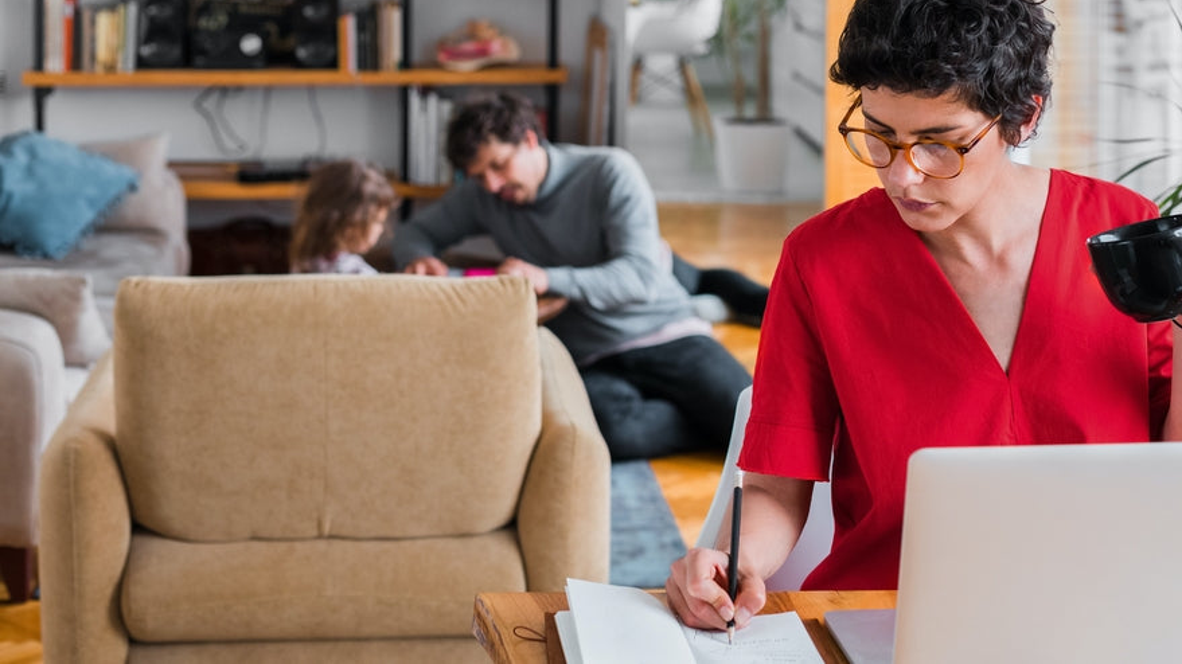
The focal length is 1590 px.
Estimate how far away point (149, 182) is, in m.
5.24
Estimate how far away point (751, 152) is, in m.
5.59
